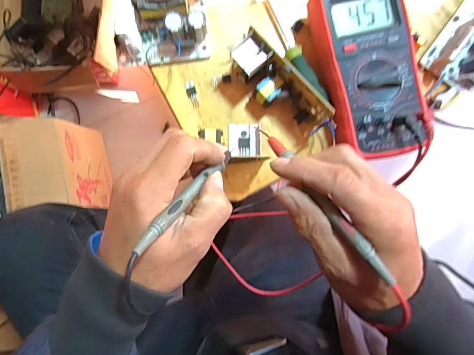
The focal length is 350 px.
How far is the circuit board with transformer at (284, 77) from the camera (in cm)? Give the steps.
Edges: (236, 45), (321, 123)
True size ≈ 12.1 cm
Size in the image = √((321 − 236)² + (123 − 45)²) = 115 px
Distance from the camera = focal length × true size / size in the image = 350 × 12.1 / 115 = 36.8 cm
